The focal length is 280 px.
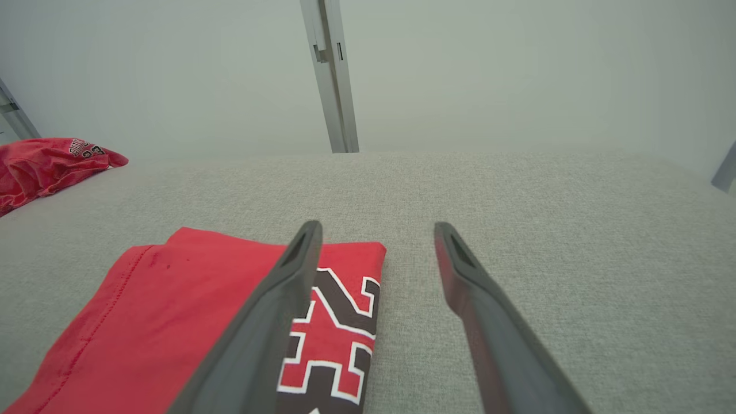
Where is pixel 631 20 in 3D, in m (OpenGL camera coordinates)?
(0.534, 0.373, -0.536)

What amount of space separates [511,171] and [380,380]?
0.286 meters

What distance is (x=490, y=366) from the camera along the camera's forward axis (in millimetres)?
63

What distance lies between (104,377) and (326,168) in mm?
305

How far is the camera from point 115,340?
0.593ft

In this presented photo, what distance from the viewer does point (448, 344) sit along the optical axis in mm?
179

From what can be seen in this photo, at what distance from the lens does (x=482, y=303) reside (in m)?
0.073

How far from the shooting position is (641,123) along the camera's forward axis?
64.0cm

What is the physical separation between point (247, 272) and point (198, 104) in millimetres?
730

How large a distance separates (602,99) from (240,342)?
0.842 meters

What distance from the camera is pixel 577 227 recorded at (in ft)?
0.820

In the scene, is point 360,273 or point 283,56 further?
point 283,56

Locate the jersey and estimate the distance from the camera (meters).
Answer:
(189, 310), 0.189 meters

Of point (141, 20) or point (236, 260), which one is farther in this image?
point (141, 20)

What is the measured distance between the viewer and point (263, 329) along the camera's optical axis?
6.5 centimetres

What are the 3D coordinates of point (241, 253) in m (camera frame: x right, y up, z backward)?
(-0.100, -0.038, -0.226)

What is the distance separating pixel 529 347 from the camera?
0.061 m

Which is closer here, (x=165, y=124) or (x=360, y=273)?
(x=360, y=273)
